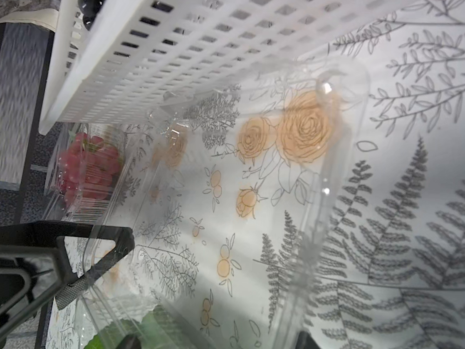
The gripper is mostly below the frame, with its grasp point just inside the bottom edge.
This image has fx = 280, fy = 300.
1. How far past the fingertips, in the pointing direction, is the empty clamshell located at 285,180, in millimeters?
81mm
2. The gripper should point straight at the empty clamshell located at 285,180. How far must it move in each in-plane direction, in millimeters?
right 40mm, up 21mm
